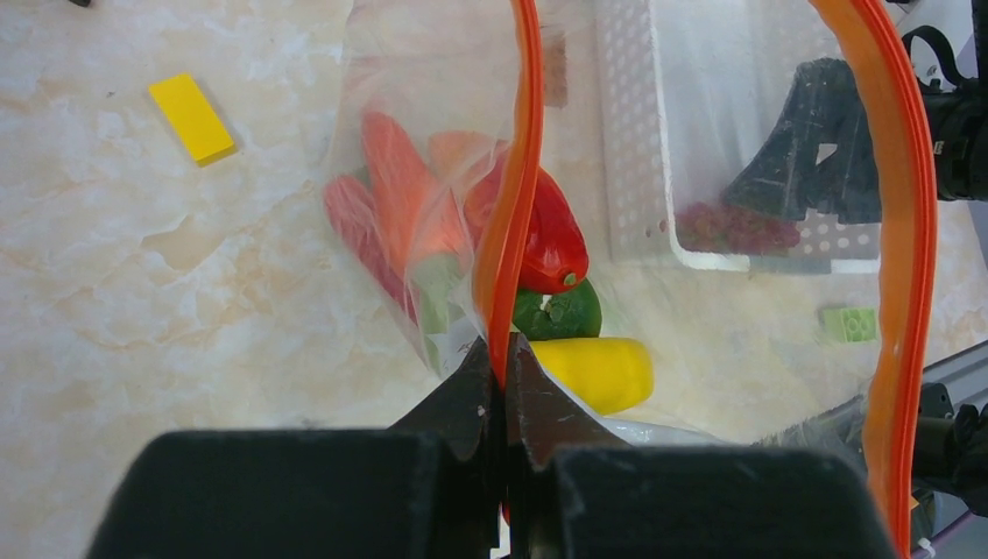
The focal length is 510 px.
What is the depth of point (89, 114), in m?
0.287
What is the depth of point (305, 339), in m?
0.311
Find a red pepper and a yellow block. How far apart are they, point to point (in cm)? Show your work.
Red pepper: pixel (554, 261), depth ≈ 24.2 cm
Yellow block: pixel (176, 93), depth ≈ 29.3 cm
Gap in the image plane ≈ 23.9 cm
Depth gap = 29.3 - 24.2 = 5.1 cm
Straight-line distance = √(gap in the image plane² + depth gap²) = √(23.9² + 5.1²) = 24.4 cm
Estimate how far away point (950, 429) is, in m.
0.408
